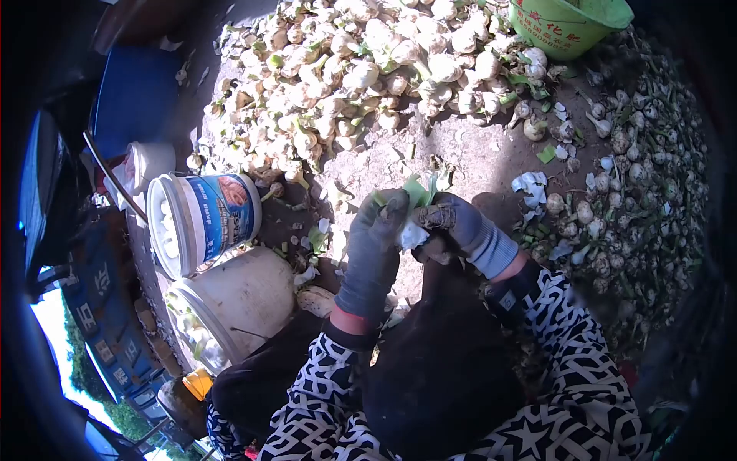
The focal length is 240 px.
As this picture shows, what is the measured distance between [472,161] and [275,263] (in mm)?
608

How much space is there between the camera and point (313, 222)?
64.5 cm

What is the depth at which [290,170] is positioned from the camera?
0.573 meters

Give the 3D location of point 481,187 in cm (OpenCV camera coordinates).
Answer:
(23.7, -9.3, 51.4)

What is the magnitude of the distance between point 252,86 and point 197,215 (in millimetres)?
389

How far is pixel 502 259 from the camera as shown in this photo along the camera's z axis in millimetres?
278

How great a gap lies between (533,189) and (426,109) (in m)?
0.306

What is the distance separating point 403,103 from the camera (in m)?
0.499

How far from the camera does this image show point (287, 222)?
668mm

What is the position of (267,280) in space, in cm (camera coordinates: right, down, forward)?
(-30.7, 14.7, 58.8)

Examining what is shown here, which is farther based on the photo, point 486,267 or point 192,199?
point 192,199

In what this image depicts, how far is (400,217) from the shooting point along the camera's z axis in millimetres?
261

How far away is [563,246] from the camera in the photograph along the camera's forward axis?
0.464 meters

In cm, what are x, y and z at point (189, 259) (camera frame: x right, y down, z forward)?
(-45.6, 7.9, 43.0)

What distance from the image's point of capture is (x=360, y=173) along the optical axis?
1.891ft

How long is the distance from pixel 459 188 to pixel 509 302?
330mm

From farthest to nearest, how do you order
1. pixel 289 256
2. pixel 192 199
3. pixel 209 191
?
pixel 289 256 → pixel 209 191 → pixel 192 199

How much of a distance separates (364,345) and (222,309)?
36.0cm

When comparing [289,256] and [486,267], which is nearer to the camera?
[486,267]

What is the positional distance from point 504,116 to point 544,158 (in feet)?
0.464

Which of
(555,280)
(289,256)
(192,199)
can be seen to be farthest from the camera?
(289,256)

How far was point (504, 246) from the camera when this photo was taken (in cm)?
27.6

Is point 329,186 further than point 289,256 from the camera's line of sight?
No
